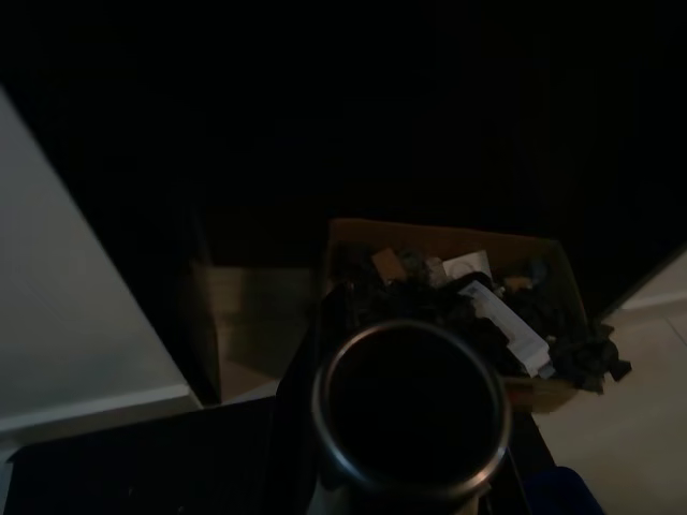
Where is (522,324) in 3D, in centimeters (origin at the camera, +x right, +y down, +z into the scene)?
(24.6, 9.2, 59.7)

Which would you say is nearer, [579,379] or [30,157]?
[30,157]

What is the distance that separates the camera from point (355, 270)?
0.696m

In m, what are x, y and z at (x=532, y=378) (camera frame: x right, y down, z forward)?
(0.255, 0.163, 0.582)

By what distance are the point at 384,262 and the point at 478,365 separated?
0.631 m

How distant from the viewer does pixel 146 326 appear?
0.491m

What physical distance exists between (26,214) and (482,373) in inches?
15.55

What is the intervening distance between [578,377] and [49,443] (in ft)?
2.550

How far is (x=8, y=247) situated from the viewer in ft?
1.191

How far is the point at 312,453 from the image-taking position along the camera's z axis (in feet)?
0.213

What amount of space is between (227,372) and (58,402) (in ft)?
0.774

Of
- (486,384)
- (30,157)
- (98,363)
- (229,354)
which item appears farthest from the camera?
(229,354)

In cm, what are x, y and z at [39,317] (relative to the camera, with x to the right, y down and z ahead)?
(-32.1, 6.1, 44.3)

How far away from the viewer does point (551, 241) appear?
0.715 meters

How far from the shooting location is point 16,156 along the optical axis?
0.296m

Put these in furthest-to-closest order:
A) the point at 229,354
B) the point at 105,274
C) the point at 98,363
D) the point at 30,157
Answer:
the point at 229,354 → the point at 98,363 → the point at 105,274 → the point at 30,157

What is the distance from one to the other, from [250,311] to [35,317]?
338 millimetres

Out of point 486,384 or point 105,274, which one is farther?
point 105,274

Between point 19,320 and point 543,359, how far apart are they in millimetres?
626

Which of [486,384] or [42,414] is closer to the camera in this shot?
[486,384]

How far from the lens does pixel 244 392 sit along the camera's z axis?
0.670 m

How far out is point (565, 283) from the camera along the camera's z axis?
0.683 m

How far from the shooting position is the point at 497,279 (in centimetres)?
73.2
